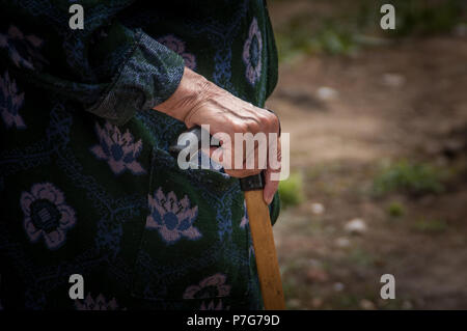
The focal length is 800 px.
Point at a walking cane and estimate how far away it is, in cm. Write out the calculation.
Location: (256, 235)
Edges: (198, 127), (283, 307)
Span in pixels = sqrt((283 - 198)**2 + (307 - 127)**2) = 199 px
Real span ~ 21.0 cm
Depth = focal length * real span / span in pixels = 800 * 21.0 / 199 = 84.4 cm
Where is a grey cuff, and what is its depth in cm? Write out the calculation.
Location: (140, 81)
Edges: (105, 117), (170, 50)
Span in pixels = sqrt((170 - 105)**2 + (117 - 50)**2) = 93 px
Real span ~ 8.8 cm
Depth = focal length * real span / span in pixels = 800 * 8.8 / 93 = 75.7 cm
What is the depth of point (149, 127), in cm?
82.1
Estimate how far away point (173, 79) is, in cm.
76.1
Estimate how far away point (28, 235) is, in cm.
80.4
